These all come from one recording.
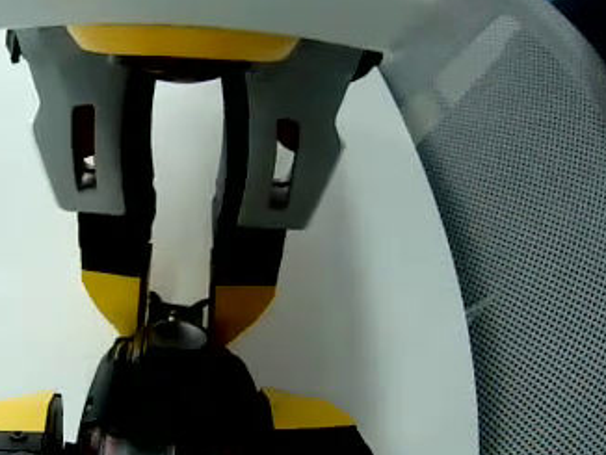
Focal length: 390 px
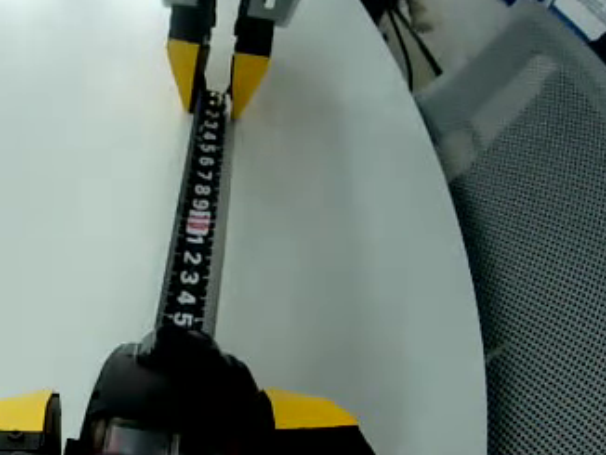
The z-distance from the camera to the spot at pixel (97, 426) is 6.6 centimeters.
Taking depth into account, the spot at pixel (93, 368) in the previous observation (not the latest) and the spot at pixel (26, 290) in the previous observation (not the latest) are 4.7 centimeters apart.
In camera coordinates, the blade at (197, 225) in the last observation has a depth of 19.1 centimeters.
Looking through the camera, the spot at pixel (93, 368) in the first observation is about 13.8 centimeters away.
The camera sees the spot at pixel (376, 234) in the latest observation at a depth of 23.6 centimeters.
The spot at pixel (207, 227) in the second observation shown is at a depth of 19.2 centimeters.
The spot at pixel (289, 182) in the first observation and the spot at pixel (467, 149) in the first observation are 23.3 centimeters apart.
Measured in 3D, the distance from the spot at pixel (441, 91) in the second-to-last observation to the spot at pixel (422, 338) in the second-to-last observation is 21.6 centimeters.
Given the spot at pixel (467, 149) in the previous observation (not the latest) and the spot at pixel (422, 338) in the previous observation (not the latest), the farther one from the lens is the spot at pixel (467, 149) in the previous observation (not the latest).
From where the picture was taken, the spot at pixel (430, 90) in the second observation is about 34.8 centimeters away.
